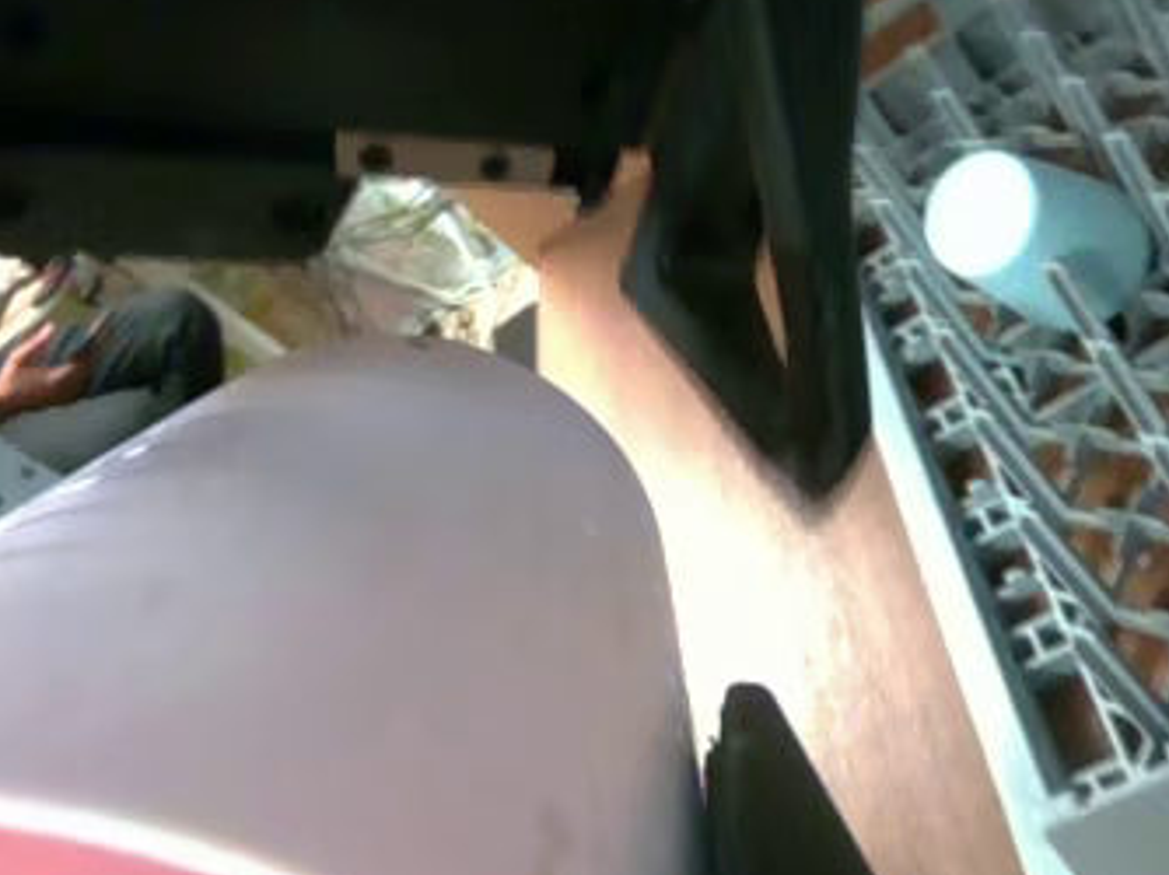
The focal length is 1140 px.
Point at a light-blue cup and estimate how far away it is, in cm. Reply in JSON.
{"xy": [1023, 215], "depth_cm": 49.6}
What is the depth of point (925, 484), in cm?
52.5
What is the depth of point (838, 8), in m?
0.156
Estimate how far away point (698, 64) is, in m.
0.171
